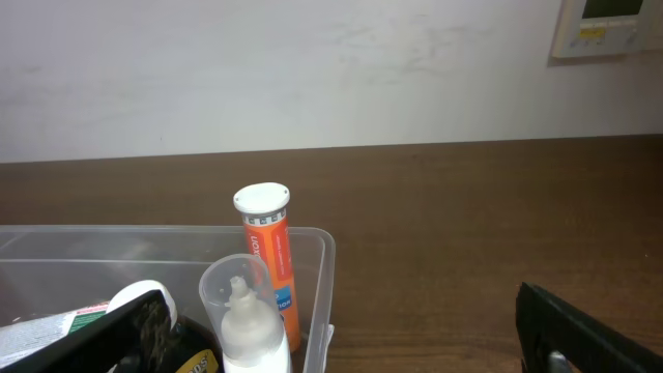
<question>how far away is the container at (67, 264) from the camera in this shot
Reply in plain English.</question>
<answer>The container at (67, 264) has a depth from the camera of 0.279m.</answer>
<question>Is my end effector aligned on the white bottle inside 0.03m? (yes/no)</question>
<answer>no</answer>
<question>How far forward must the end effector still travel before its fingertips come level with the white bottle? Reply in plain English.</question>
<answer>The forward distance from the fingertips along the gripper's axis to the white bottle is 0.040m.</answer>
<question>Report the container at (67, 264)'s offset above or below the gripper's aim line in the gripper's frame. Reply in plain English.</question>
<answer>In the gripper frame, the vertical correction needed to align with the container at (67, 264) is 0.105m down.</answer>
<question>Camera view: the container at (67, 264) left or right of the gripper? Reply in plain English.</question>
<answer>Horizontally, the container at (67, 264) is offset from the gripper to the left.</answer>
